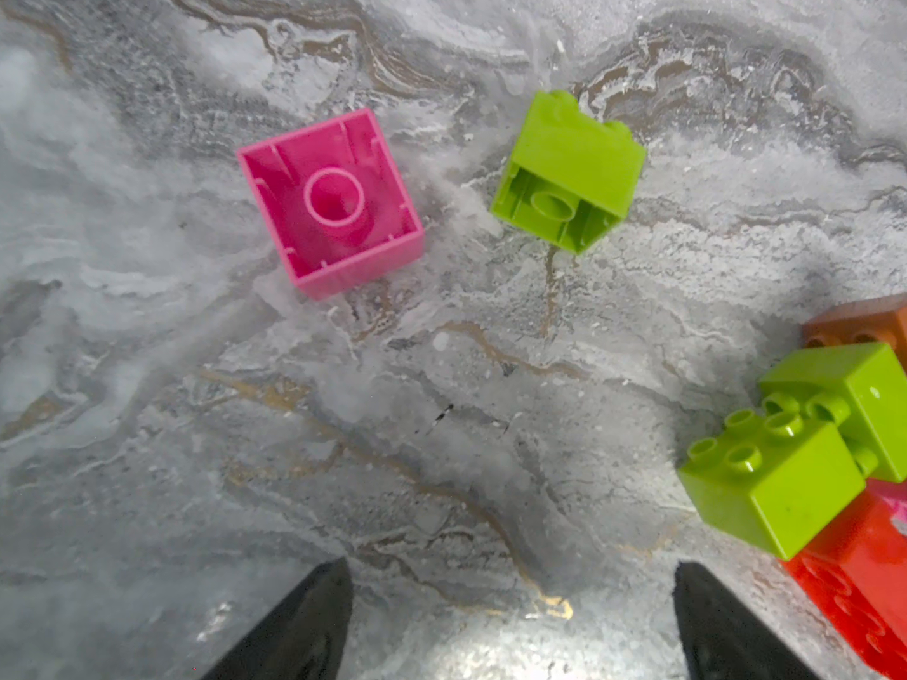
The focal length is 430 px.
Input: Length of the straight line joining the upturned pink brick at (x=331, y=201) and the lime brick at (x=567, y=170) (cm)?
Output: 6 cm.
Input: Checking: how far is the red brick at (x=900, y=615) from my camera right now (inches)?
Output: 4 in.
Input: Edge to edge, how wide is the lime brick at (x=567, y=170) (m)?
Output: 0.03 m.
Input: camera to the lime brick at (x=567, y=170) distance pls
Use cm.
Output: 10 cm.
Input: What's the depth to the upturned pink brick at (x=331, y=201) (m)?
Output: 0.11 m.
